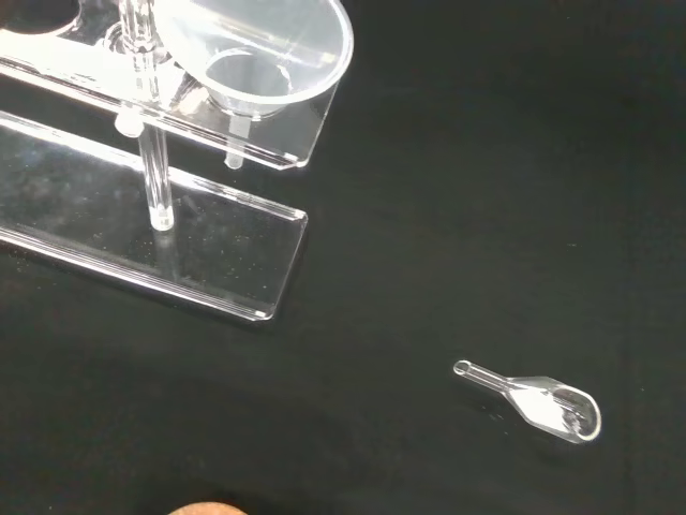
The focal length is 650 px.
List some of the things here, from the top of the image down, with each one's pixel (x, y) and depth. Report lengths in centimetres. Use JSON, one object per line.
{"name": "clear glass tube", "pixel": [139, 39], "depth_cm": 32.9}
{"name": "clear plastic funnel", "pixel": [254, 58], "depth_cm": 33.7}
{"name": "clear acrylic stand", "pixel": [140, 221], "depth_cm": 48.4}
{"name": "clear plastic scoop", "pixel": [561, 410], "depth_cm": 46.0}

